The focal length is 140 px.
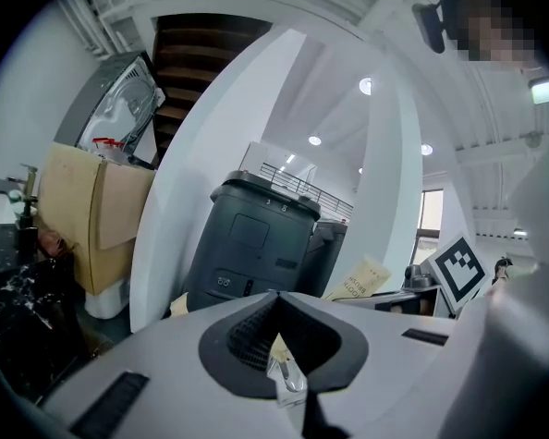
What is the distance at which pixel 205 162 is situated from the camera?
0.66 meters

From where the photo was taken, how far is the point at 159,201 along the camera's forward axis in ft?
1.44

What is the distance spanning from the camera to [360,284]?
163mm

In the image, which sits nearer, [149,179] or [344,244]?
[149,179]

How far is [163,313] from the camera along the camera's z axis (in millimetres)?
594

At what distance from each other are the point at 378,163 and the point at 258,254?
2.342 ft

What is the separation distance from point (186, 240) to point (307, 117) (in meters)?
5.63

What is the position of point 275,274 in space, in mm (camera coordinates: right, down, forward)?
(6, 260, 637)

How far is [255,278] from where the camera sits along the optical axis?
60.6 cm

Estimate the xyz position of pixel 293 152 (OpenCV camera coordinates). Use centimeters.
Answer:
(78.4, -278.7, 548.9)

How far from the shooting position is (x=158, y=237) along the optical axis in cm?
44.5

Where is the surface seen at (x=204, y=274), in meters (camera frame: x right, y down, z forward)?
(-0.312, 0.247, 0.560)

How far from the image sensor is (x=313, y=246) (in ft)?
3.36

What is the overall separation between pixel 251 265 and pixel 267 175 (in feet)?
19.49

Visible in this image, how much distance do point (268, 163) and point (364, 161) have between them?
586.6 centimetres

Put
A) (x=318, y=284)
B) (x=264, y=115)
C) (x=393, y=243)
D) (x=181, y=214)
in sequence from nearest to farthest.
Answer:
(x=393, y=243) → (x=181, y=214) → (x=318, y=284) → (x=264, y=115)

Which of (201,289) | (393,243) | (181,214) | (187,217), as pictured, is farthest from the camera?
(187,217)

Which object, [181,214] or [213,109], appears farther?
[181,214]

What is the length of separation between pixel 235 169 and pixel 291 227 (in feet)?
4.19

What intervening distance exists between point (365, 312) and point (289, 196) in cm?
54.3

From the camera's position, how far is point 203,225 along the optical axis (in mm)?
1074

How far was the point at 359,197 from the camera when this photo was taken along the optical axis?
622mm

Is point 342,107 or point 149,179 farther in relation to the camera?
point 342,107
